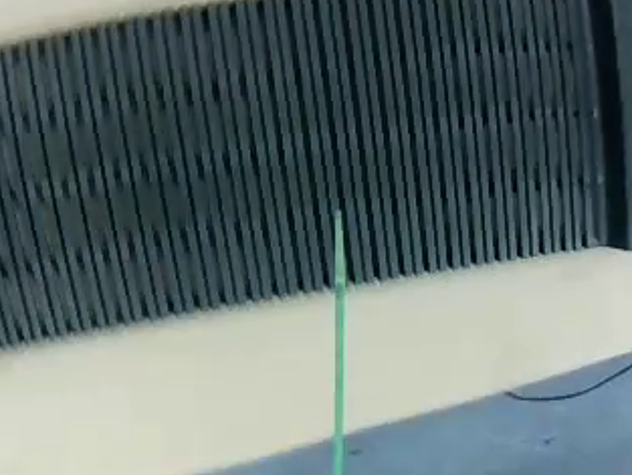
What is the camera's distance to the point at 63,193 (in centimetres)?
40.6

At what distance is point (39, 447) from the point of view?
446mm

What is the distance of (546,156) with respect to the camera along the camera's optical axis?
17.54 inches

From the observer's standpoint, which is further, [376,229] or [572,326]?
[572,326]

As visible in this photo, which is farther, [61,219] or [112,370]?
[112,370]

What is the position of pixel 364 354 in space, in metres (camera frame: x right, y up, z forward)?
(0.032, -0.076, 0.469)

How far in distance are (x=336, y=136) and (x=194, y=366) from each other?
170 millimetres

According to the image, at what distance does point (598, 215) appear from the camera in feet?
1.496

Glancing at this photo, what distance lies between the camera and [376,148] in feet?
1.406

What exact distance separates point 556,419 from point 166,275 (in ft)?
4.426

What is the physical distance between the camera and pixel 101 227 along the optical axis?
0.413m

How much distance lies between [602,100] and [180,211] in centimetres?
27.3

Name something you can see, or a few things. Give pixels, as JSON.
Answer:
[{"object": "BCB", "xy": [340, 348]}]

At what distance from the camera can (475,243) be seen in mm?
448

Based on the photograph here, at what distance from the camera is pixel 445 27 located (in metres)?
0.422

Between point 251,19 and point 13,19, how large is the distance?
14.6cm

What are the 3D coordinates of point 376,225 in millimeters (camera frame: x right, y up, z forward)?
(36, 8, 436)

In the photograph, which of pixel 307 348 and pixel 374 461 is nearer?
pixel 307 348
